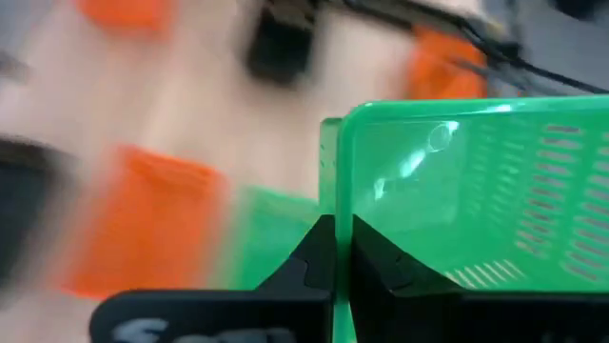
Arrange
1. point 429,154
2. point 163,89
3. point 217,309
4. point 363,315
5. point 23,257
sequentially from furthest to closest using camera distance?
1. point 163,89
2. point 23,257
3. point 429,154
4. point 363,315
5. point 217,309

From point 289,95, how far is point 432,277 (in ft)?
1.370

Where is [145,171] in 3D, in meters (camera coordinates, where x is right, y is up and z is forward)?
(-0.195, 0.002, 0.371)

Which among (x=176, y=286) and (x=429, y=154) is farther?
(x=176, y=286)

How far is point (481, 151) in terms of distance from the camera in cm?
16.8

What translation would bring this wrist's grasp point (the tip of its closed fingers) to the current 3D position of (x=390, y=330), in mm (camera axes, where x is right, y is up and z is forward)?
(6, -11, -51)

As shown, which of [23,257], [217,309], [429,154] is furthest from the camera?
[23,257]

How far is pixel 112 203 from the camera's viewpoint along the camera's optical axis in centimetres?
35.3

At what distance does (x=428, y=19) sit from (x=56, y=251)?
652 millimetres

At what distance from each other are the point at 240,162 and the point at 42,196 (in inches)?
8.54

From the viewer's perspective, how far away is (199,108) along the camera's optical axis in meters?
0.415

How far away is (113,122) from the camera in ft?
1.253

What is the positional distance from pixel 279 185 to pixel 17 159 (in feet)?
0.927

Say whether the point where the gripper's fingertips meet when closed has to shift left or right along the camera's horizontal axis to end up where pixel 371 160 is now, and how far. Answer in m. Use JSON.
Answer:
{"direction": "right", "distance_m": 0.024}

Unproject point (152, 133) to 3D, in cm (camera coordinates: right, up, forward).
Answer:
(-19.4, 5.0, 38.9)

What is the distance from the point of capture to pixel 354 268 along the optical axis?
0.267 feet

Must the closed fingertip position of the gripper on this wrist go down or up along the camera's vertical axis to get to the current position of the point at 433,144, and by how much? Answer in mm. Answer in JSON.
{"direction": "up", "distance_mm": 34}

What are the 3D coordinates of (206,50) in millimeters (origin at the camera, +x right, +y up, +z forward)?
(-145, 177, 444)

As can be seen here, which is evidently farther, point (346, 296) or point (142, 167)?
point (142, 167)

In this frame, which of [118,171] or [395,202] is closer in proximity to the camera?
[395,202]

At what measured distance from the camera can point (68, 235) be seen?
13.10 inches

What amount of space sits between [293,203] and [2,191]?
0.322 metres

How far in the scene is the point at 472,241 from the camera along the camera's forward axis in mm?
175

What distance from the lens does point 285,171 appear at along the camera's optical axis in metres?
0.416

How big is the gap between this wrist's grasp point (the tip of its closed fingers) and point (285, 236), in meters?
0.288

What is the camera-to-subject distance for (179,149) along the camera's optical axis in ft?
1.283

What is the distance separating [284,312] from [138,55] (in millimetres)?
478
